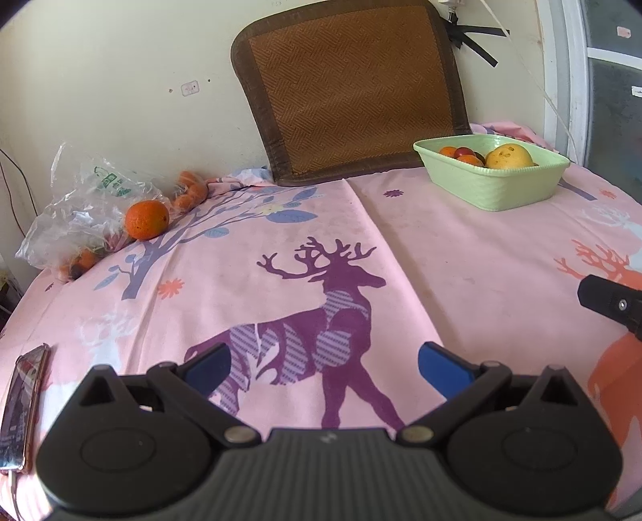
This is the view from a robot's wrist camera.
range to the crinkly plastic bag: 39.0 cm.
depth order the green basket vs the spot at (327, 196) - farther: The spot at (327, 196).
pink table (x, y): (461, 256)
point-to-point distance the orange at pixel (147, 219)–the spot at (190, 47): 33.1 cm.
